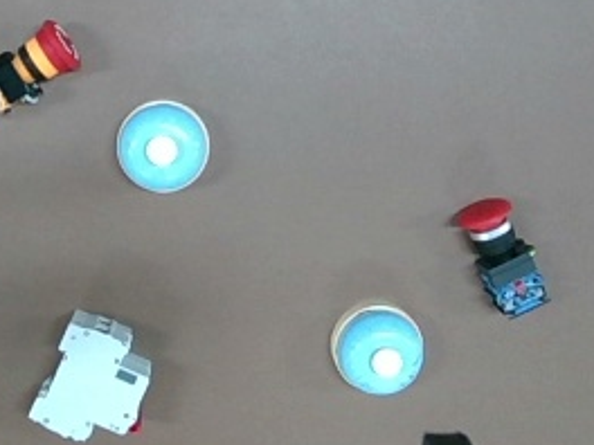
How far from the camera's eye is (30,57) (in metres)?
0.551

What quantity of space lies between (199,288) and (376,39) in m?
0.215

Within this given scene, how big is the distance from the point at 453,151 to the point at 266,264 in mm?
154

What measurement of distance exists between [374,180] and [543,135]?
0.406 feet

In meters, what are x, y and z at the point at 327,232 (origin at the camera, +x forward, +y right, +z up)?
(0.625, 0.021, -0.006)

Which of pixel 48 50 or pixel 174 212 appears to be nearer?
pixel 48 50

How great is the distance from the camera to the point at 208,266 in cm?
62.0

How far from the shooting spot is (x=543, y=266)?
646mm

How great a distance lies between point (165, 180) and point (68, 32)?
0.123 metres

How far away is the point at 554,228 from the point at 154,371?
0.304m

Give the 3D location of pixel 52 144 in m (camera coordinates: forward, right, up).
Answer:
(0.592, -0.170, 0.054)

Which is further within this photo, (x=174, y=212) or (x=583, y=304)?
(x=583, y=304)

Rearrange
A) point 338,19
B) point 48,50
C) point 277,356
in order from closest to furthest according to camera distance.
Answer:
point 48,50, point 338,19, point 277,356

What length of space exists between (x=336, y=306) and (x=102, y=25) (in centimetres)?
25.8

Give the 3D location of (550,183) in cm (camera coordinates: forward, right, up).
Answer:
(63.6, 17.9, 2.9)

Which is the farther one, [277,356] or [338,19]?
[277,356]

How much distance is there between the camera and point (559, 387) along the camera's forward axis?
664mm

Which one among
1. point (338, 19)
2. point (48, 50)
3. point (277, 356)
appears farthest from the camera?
point (277, 356)

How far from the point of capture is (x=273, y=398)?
2.110ft

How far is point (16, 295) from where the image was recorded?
0.608 m

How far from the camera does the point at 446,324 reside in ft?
2.123

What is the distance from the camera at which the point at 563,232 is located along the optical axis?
643 millimetres

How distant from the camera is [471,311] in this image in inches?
25.48
